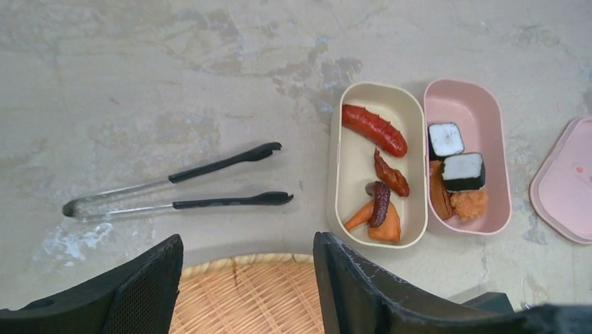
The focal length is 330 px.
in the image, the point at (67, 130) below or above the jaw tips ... above
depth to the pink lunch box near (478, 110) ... 42.1 centimetres
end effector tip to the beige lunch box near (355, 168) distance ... 27.1 centimetres
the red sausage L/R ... right
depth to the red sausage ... 38.4 centimetres
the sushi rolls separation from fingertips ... 33.6 centimetres
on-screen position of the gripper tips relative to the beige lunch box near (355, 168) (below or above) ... below
